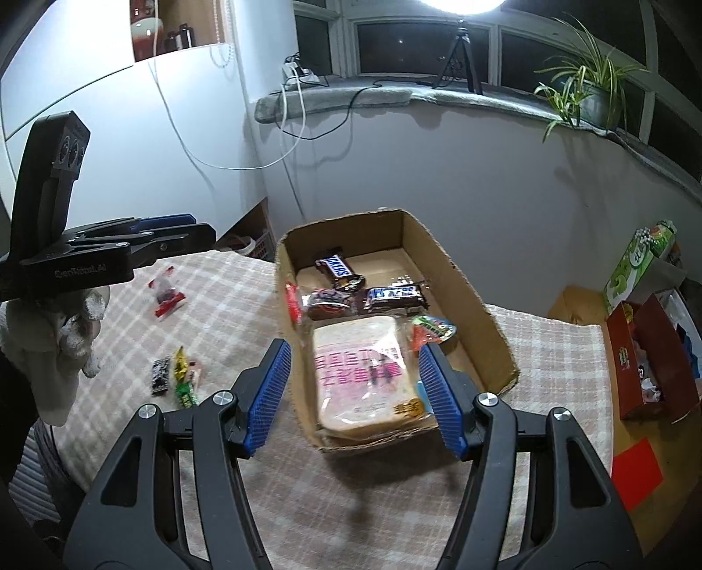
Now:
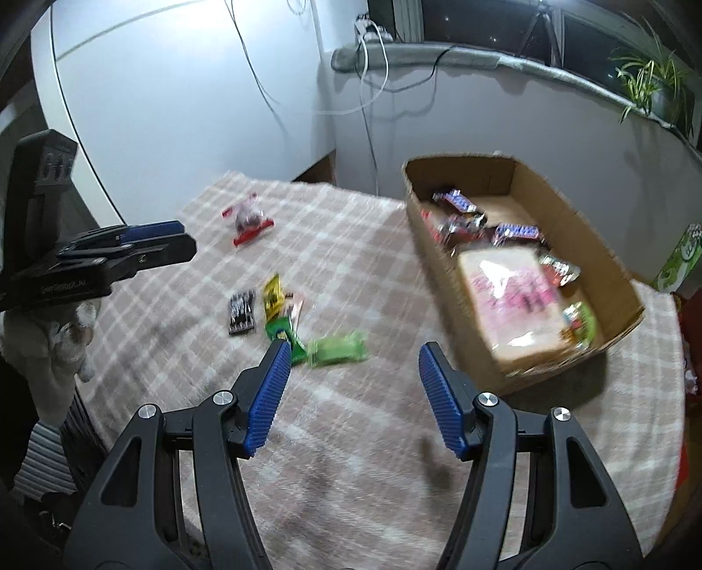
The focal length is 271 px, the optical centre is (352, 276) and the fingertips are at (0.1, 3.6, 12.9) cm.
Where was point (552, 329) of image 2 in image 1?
[391, 403]
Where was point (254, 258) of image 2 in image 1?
[170, 328]
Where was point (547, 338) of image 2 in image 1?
[385, 412]
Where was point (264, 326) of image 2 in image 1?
[175, 388]
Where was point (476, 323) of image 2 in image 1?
[312, 400]
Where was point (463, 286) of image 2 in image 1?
[307, 364]
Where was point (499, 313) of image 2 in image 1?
[339, 388]
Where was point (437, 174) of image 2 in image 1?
[319, 239]
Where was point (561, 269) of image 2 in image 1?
[435, 329]
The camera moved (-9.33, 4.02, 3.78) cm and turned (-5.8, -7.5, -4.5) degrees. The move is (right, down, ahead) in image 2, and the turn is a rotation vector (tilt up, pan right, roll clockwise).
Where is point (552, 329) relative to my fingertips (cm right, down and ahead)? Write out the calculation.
In image 1: (391, 403)
Lens distortion: too large to triangulate
Depth ≈ 14.6 cm
Right of the camera ≈ 13.7 cm
Down from the camera ≈ 3.6 cm
Offset = (right, down, depth) - fingertips = (13.7, 3.6, 14.6) - (0.1, 3.6, 12.9) = (13.6, 0.0, 1.7) cm
Would closing now pinch that exact spot? no
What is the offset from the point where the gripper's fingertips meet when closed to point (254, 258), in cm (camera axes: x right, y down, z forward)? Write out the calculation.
In image 1: (170, 328)
Lens distortion: too large to triangulate
Depth ≈ 29.6 cm
Right of the camera ≈ -11.3 cm
Down from the camera ≈ -2.1 cm
Offset = (right, down, depth) - fingertips = (-11.3, -2.1, 29.6) - (0.1, 3.6, 12.9) = (-11.4, -5.7, 16.7) cm
Would closing now pinch that exact spot? no
